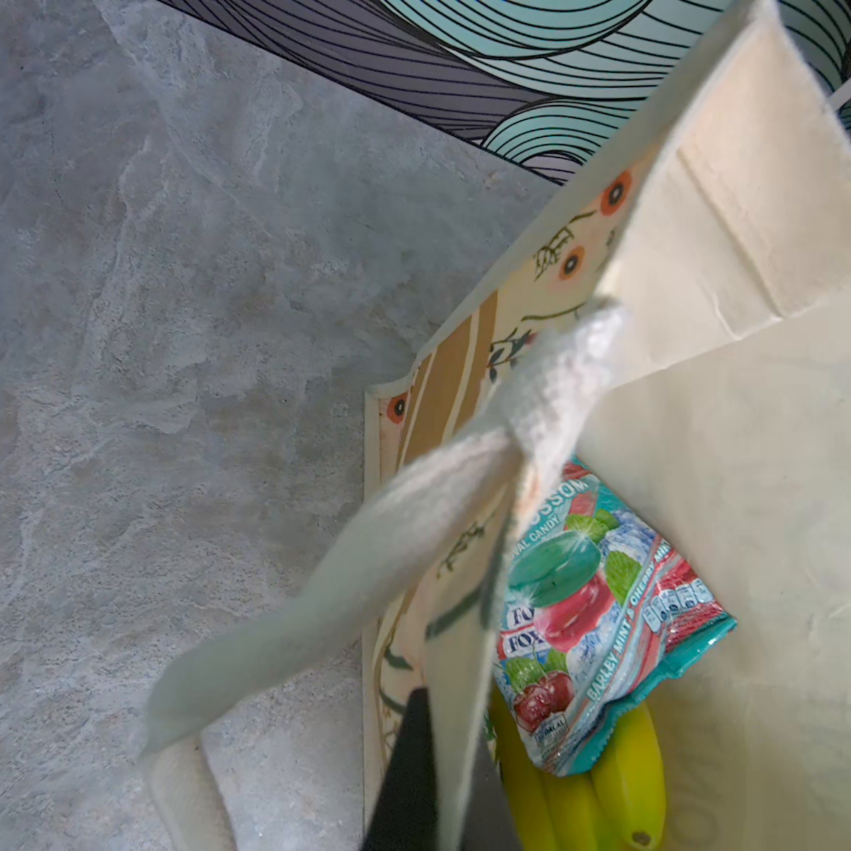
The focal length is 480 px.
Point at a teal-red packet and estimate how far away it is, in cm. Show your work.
Pixel: (615, 615)
Edge pixels: (501, 691), (660, 535)
Apparent span = √((660 - 501)² + (691 - 535)²) = 223 px
Real span ≈ 10.6 cm
Depth = focal length × real span / apparent span = 480 × 10.6 / 223 = 22.8 cm
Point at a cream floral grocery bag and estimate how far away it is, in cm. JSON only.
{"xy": [710, 276], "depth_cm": 15.6}
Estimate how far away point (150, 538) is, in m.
0.295
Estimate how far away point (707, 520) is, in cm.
24.4
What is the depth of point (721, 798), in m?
0.238
